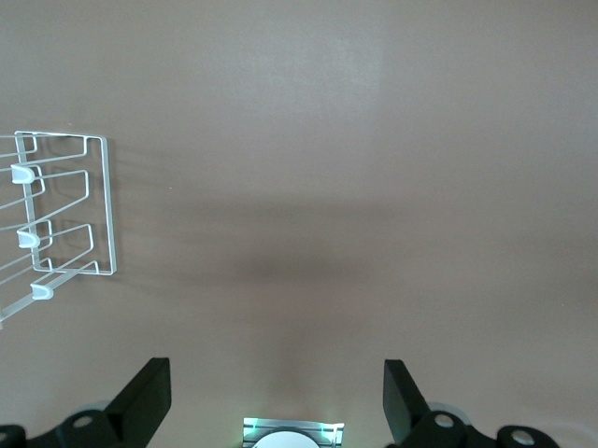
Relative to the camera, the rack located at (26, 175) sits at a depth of 16.3 inches.
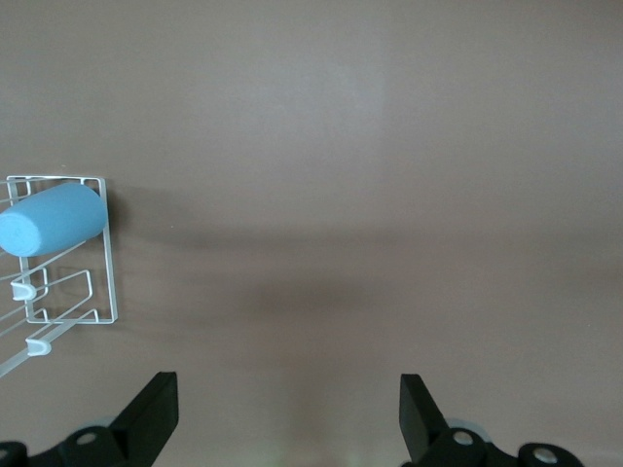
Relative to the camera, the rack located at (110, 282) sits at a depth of 22.9 inches.
